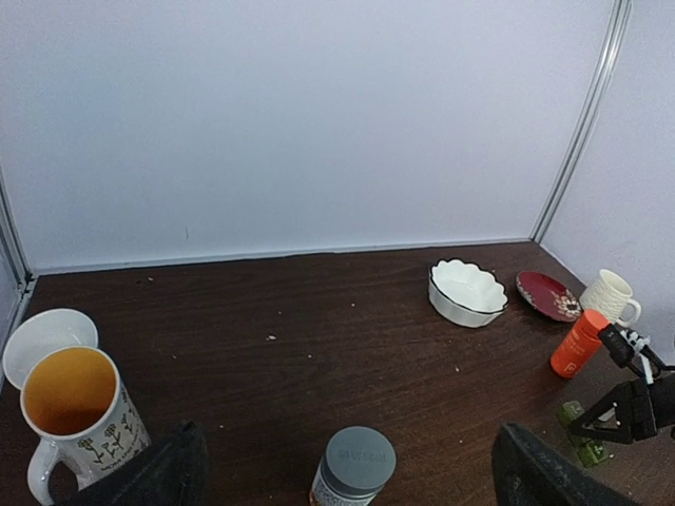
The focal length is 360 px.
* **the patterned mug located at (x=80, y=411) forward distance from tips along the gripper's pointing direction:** 10cm.
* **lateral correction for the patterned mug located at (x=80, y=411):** 25cm left.
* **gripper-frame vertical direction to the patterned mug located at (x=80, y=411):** Down.
